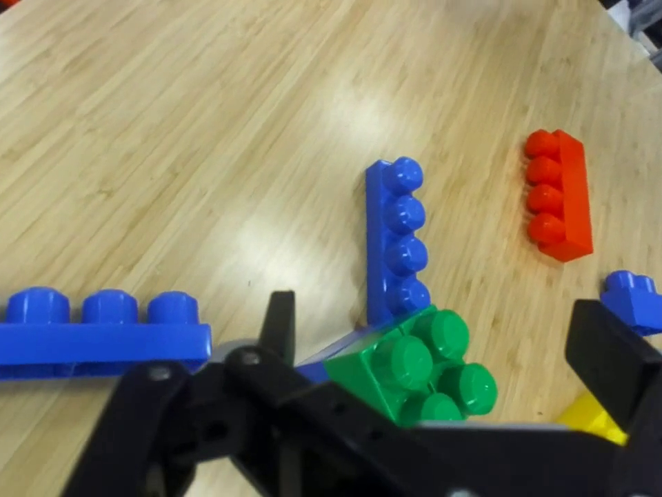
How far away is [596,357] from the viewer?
14.2 centimetres

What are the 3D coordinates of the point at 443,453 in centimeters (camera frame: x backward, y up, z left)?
(-8.8, -3.6, -2.0)

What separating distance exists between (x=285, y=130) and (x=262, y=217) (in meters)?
0.07

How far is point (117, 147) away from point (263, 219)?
98 mm

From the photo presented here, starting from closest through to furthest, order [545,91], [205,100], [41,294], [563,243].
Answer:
[41,294]
[205,100]
[563,243]
[545,91]

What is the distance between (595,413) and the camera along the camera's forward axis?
39.2cm

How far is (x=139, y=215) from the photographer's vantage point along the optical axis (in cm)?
29.8

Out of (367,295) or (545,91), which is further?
(545,91)

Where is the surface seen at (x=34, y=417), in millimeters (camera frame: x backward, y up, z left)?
(-244, -80, 141)

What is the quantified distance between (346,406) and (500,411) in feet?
1.12

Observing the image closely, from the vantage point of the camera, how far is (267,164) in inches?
13.96

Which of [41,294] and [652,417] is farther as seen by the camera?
[41,294]

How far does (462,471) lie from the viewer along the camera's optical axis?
78 millimetres

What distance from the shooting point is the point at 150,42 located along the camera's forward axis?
0.34 metres

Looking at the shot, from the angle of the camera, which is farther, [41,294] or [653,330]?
[653,330]

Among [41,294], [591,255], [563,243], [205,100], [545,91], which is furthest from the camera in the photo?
[545,91]

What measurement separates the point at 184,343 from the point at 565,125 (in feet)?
1.68

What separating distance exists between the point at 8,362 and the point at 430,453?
198mm

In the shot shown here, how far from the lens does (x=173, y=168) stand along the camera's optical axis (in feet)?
1.04

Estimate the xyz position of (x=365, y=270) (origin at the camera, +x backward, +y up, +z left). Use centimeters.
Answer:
(-36.9, -1.6, -2.5)

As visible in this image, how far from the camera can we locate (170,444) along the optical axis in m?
0.10

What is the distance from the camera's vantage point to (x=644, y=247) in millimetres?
589

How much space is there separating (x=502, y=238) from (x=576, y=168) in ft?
0.41
